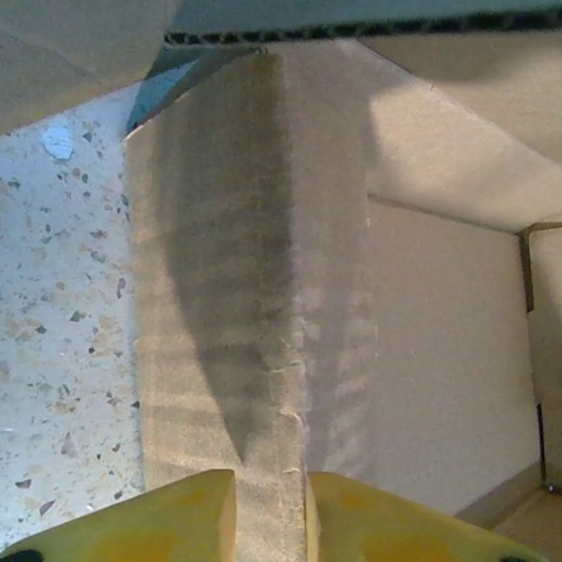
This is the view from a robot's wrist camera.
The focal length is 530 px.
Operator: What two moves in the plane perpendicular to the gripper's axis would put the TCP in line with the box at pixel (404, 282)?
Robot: 2.3 inches to the right, then 1.0 inches down
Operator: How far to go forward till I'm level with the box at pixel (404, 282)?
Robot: 5.8 inches
